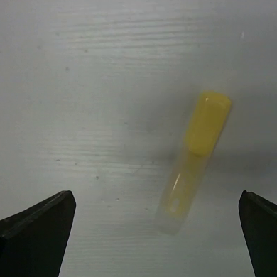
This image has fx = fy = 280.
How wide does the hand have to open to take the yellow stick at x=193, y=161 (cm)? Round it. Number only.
2
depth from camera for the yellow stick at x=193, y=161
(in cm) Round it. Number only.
22
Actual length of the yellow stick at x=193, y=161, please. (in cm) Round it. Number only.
12
